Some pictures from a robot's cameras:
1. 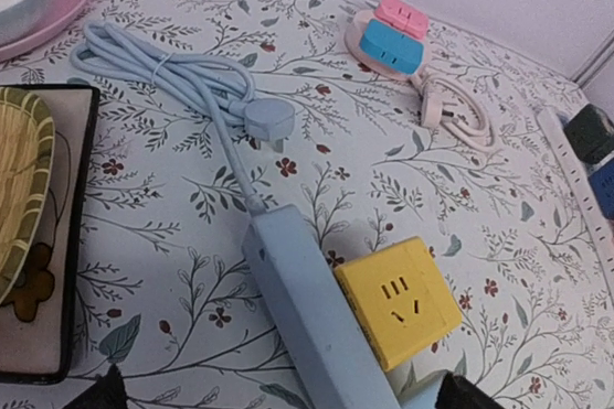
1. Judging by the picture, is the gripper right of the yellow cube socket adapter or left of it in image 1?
left
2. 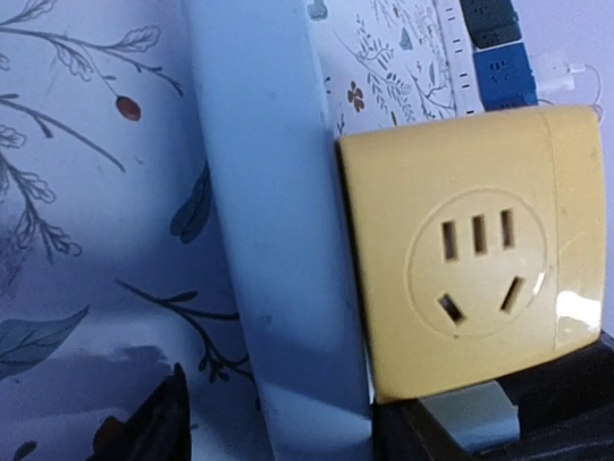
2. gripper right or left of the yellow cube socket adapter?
left
